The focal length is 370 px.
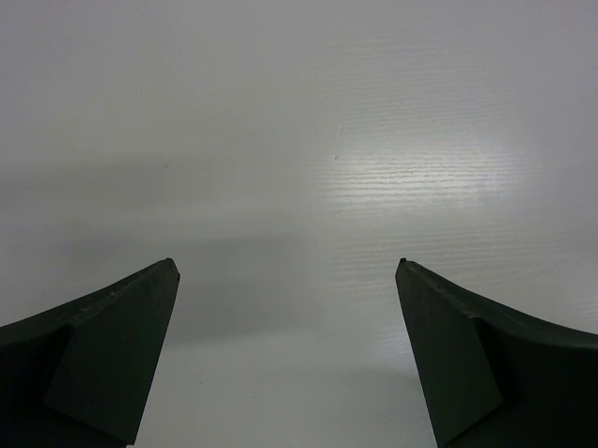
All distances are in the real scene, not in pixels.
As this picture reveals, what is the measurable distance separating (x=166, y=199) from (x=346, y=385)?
19.1cm

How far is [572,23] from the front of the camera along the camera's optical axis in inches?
10.43

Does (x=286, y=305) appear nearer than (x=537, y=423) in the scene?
No

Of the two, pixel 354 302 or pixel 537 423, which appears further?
pixel 354 302

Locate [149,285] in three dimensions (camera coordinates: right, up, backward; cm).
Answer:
(-5.1, -2.1, -12.6)

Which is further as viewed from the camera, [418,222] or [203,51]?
[418,222]

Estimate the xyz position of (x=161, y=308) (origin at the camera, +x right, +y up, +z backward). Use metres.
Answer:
(-0.051, -0.031, -0.136)

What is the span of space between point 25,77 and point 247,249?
0.186 metres

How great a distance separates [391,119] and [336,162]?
5.0 centimetres

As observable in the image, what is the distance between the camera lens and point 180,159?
0.255 m

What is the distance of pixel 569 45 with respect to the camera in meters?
0.266

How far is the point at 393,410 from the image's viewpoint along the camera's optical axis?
0.284 m

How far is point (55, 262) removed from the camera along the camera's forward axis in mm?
255

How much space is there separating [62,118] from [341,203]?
0.654ft

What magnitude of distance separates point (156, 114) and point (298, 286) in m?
0.156

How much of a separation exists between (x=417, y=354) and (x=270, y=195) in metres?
0.162

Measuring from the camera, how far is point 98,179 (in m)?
0.252

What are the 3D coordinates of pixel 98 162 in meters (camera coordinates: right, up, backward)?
(-0.137, 0.042, -0.251)

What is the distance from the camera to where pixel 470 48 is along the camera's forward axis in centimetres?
26.2

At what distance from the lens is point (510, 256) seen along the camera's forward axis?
27.8 centimetres

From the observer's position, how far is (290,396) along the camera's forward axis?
277 millimetres
